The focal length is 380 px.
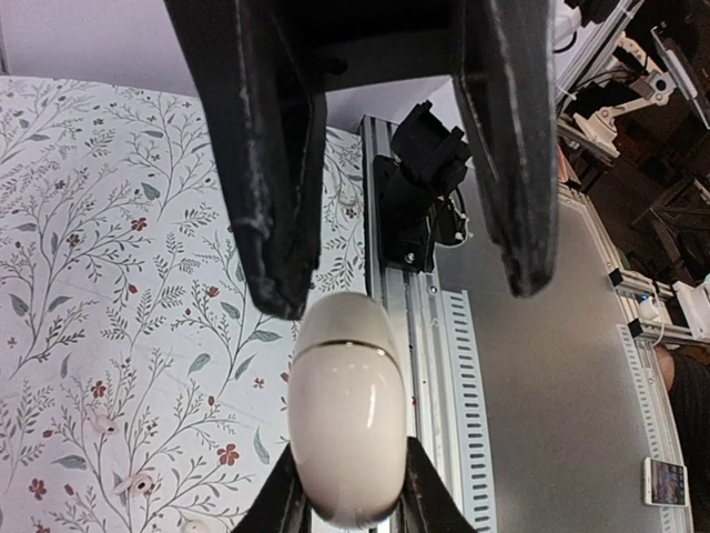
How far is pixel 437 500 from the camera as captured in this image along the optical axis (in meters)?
0.064

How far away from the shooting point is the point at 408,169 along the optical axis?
1.406 feet

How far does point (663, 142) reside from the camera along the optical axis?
10.823 ft

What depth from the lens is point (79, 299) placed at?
0.954ft

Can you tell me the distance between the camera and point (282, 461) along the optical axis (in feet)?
0.258

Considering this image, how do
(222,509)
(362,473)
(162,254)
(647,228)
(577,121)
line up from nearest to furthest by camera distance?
(362,473)
(222,509)
(162,254)
(577,121)
(647,228)

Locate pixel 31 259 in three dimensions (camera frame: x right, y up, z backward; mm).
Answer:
(-325, 2, -289)

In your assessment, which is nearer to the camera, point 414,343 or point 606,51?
point 414,343

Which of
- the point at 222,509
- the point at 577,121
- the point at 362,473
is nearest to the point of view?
the point at 362,473

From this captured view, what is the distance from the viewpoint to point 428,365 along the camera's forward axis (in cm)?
37.7

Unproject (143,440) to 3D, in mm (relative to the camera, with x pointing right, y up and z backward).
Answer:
(-166, -143, -248)

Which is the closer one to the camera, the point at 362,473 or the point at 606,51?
the point at 362,473

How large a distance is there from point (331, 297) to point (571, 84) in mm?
651

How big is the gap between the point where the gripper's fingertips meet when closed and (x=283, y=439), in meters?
0.227

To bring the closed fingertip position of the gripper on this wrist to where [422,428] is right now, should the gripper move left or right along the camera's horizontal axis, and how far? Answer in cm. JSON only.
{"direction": "right", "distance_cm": 6.7}

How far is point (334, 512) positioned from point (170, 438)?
0.256 meters

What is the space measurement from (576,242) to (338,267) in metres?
0.494

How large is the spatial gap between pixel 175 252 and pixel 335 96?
1.253ft

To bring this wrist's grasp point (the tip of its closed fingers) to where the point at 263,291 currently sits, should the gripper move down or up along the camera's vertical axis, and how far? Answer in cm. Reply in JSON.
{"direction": "up", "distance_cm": 4.7}

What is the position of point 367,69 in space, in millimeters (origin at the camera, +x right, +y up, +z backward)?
(5, 59, -106)

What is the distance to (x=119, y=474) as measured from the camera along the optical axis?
0.225m

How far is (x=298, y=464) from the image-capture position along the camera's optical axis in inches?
2.53

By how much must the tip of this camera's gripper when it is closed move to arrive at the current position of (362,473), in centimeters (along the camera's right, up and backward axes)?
(0.2, 1.4, 3.3)

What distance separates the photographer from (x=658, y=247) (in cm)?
252.6

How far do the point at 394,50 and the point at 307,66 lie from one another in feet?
0.087

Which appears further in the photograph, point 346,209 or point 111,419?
point 346,209

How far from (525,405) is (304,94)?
42.1 centimetres
